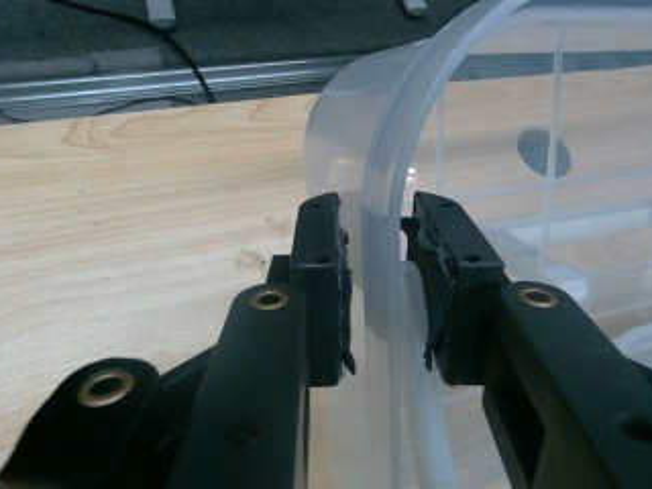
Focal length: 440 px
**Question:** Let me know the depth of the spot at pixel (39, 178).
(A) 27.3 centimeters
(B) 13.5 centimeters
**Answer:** A

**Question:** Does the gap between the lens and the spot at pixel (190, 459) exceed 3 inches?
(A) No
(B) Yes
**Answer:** A

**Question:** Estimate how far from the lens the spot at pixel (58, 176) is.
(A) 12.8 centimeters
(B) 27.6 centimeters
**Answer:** B

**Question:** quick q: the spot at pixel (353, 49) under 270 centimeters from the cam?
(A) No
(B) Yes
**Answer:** B

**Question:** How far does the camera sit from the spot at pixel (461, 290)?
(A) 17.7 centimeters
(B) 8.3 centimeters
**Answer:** B

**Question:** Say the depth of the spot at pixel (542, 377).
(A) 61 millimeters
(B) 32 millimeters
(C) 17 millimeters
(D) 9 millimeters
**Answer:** A

